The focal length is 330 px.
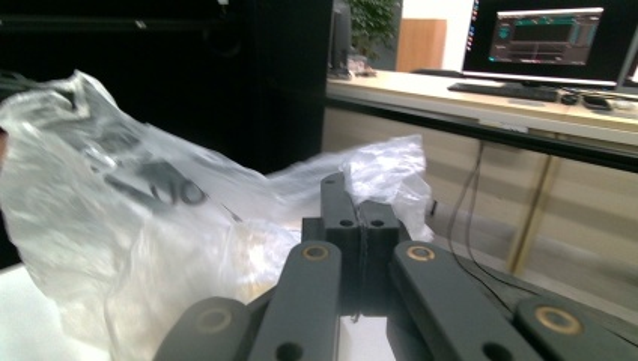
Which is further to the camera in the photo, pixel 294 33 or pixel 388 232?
pixel 294 33

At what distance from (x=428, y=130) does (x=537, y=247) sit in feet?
2.602

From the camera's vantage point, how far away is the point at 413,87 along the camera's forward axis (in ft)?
5.147

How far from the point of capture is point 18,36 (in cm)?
98.5

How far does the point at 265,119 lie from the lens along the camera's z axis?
1.621m

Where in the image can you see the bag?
[136,203]

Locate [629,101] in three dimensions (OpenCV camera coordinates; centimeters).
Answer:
(121.6, -30.7, 127.2)

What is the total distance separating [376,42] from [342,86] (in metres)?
3.160

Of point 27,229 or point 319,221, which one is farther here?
point 27,229

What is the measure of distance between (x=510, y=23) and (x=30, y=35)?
6.031 feet

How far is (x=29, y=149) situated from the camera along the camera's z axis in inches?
6.48

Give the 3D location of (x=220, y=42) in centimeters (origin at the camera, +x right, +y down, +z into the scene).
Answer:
(-45.2, -63.4, 150.5)

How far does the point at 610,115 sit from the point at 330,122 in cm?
120.1

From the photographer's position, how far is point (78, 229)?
0.169 meters

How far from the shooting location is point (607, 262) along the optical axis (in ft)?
4.953

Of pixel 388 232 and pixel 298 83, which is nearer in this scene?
pixel 388 232

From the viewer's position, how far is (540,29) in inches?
55.57

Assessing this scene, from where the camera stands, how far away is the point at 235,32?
5.000 ft
